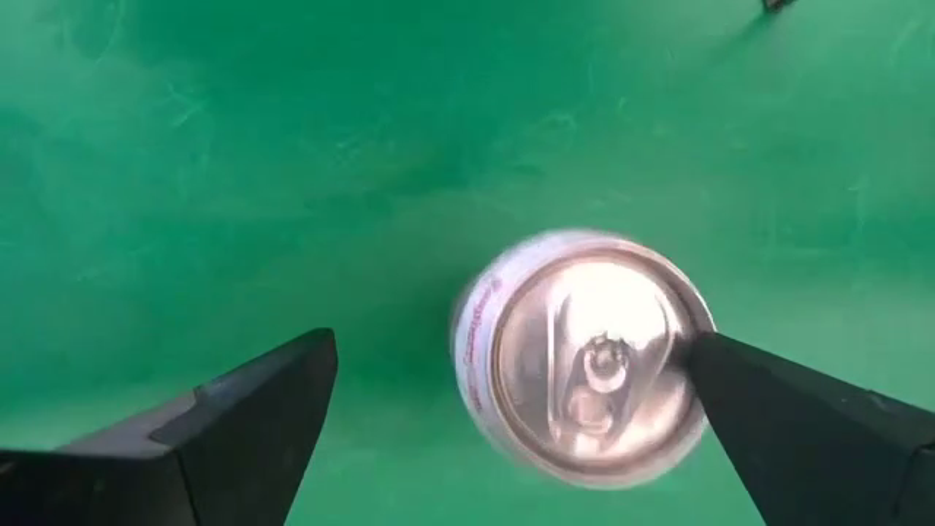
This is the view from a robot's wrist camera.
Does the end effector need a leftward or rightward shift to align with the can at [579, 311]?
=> Right.
